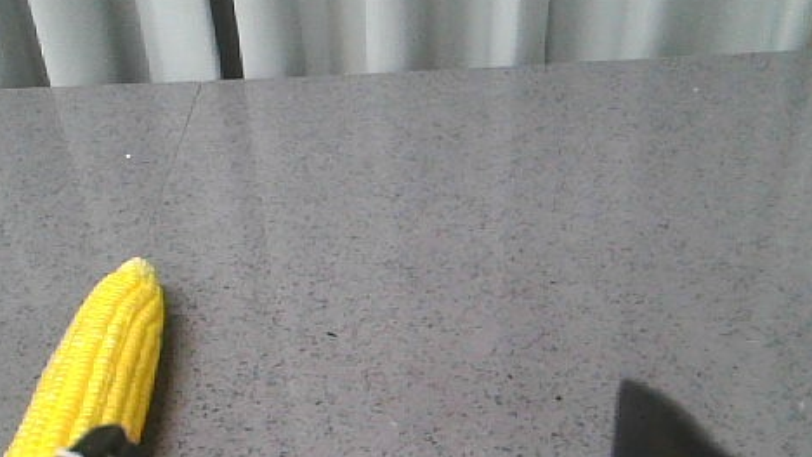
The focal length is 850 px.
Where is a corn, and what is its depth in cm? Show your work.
Location: (99, 374)
Edge pixels: (46, 369), (145, 415)
Apparent size = √((145 − 46)² + (415 − 369)²) = 109 px
Physical size ≈ 4.8 cm
Distance = focal length × physical size ÷ apparent size = 850 × 4.8 ÷ 109 = 37.4 cm
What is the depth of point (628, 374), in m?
0.43
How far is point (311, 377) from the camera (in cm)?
44.0
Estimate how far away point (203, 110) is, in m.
0.71
